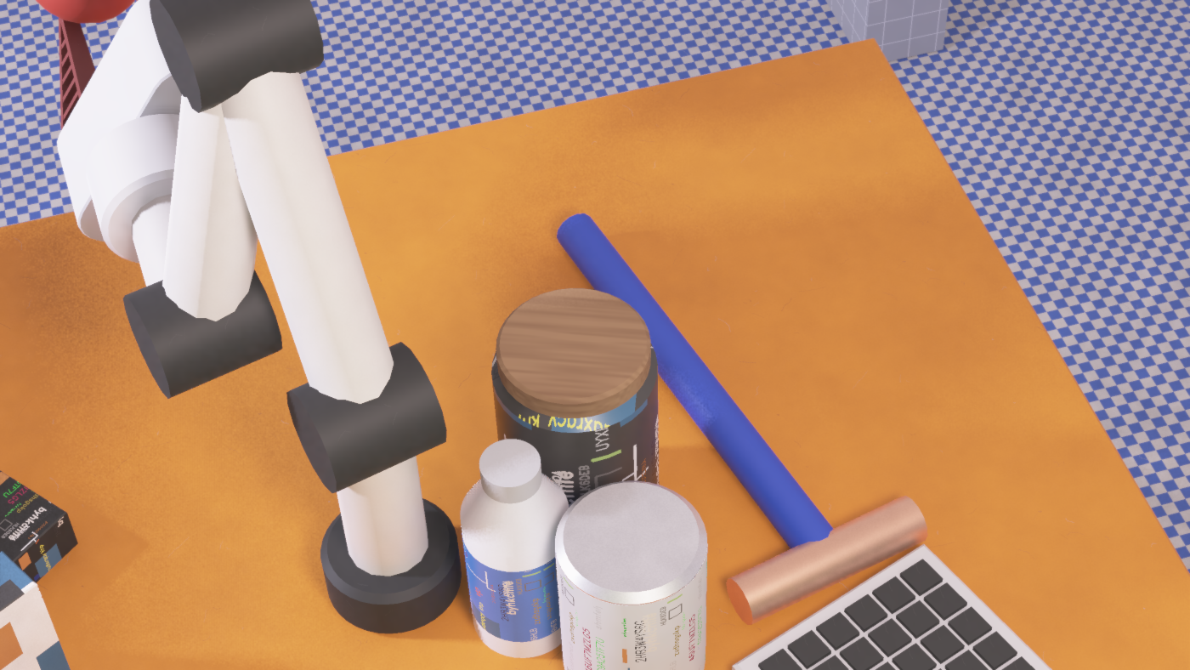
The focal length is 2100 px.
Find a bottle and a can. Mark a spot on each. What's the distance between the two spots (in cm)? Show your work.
Bottle: at (513, 551), depth ≈ 103.6 cm
Can: at (632, 580), depth ≈ 100.1 cm
Difference in the image plane ≈ 5.9 cm
Depth difference = 103.6 − 100.1 = 3.5 cm
Straight-line distance = √(difference in the image plane² + depth difference²) = √(5.9² + 3.5²) = 6.9 cm
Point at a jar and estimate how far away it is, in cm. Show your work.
Position in the image: (580, 388)
Edge pixels: (566, 289), (586, 491)
Apparent size = √((586 − 566)² + (491 − 289)²) = 203 px
True size ≈ 10.4 cm
Distance = focal length × true size / apparent size = 2100 × 10.4 / 203 = 107.6 cm
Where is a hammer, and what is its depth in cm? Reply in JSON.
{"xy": [749, 457], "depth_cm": 115.8}
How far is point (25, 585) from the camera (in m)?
1.038
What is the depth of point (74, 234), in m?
1.324
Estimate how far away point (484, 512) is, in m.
1.035
